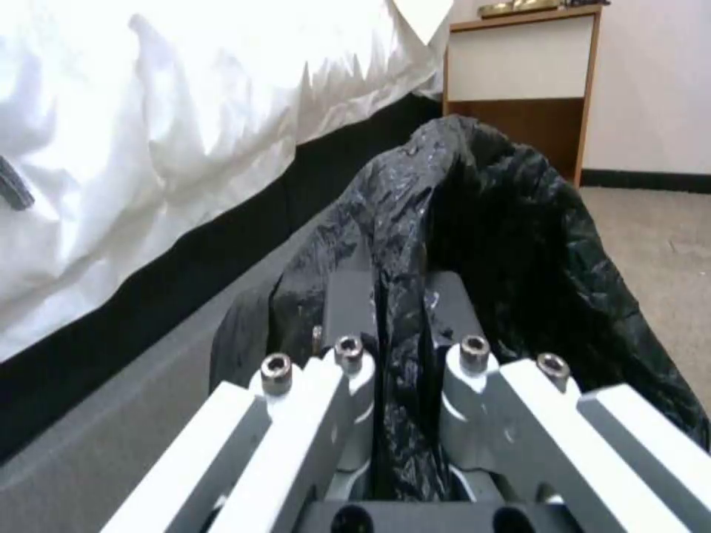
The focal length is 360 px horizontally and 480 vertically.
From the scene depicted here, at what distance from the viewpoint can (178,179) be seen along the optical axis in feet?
1.350

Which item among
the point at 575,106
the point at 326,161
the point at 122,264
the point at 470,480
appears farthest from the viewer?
the point at 575,106

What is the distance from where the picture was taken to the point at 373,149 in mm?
928

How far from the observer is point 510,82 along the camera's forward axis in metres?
1.052

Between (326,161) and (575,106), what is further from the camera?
(575,106)

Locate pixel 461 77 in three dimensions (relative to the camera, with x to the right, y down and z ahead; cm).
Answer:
(33.3, -43.9, 111.8)

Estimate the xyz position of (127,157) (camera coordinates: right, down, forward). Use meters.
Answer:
(-0.220, -0.080, 0.350)

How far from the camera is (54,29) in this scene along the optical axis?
12.12 inches

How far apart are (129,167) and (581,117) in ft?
3.734

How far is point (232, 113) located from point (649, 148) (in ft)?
4.554

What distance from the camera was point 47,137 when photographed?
30.6 centimetres

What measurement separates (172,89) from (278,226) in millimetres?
271

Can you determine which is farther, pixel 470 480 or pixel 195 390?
pixel 195 390

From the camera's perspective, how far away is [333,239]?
0.454ft

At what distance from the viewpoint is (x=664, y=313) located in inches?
28.81

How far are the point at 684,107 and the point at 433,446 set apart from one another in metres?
1.515

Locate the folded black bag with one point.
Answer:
(459, 244)

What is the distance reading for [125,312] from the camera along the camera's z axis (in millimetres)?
413
